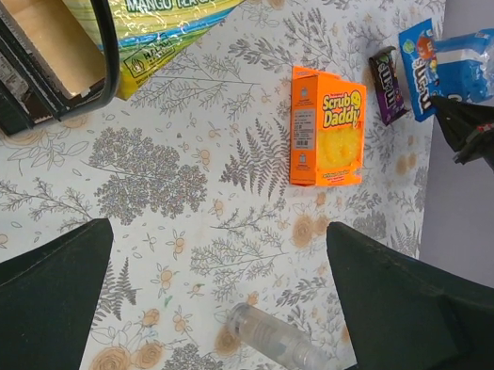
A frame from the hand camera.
Query: If the purple wrapper were pushed sideways toward the image's middle, would it go right or left?
Result: Left.
Query: Suppose a fan blew on the purple wrapper from the side that faces the centre of the picture. Which way would it get pushed, right or left?
Result: Right.
